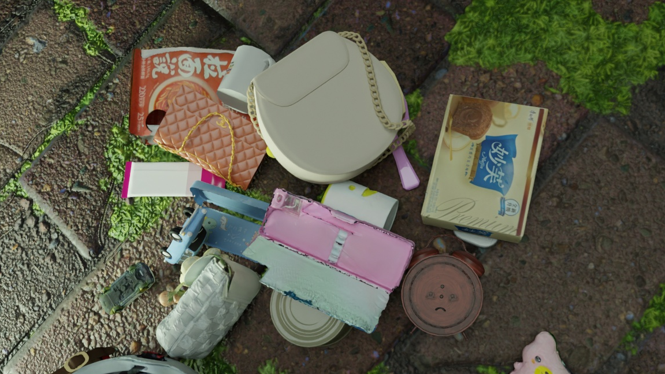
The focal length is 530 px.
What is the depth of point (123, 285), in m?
0.898
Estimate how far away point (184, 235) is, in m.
0.832
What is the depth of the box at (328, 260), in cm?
78.4
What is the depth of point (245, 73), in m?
0.866
